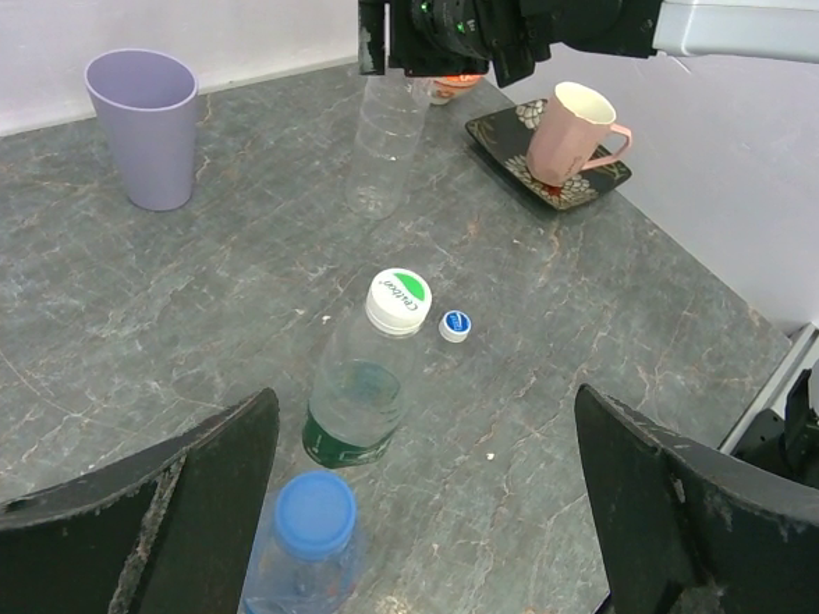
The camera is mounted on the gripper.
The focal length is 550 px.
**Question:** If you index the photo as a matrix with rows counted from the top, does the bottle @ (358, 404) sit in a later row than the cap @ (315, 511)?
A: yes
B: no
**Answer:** B

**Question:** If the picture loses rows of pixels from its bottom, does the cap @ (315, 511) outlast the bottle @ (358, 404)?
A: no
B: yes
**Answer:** A

